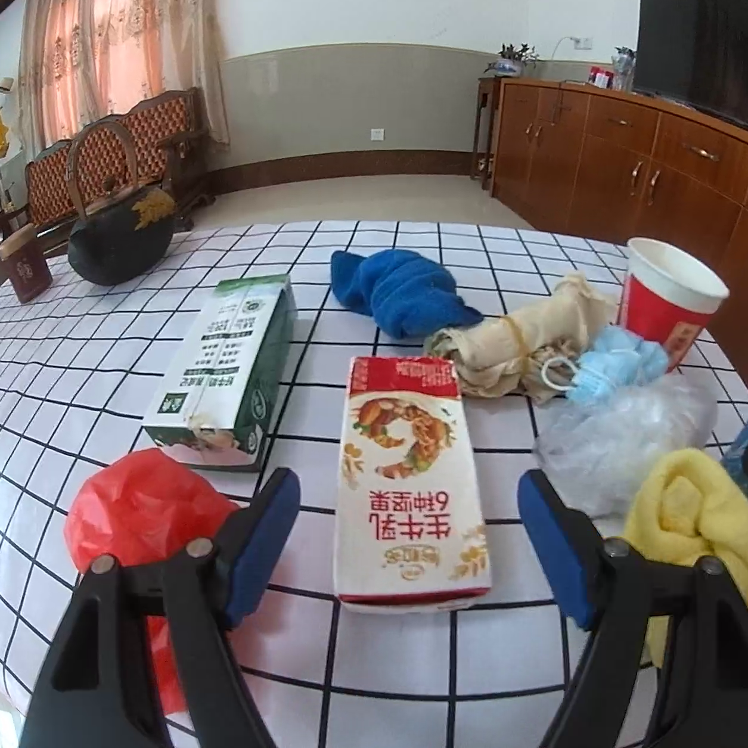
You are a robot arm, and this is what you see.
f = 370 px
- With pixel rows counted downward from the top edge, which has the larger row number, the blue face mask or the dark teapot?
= the blue face mask
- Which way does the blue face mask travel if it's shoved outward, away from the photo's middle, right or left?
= right
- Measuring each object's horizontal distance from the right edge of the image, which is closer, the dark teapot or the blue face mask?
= the blue face mask
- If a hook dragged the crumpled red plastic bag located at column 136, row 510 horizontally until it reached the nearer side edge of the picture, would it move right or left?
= left
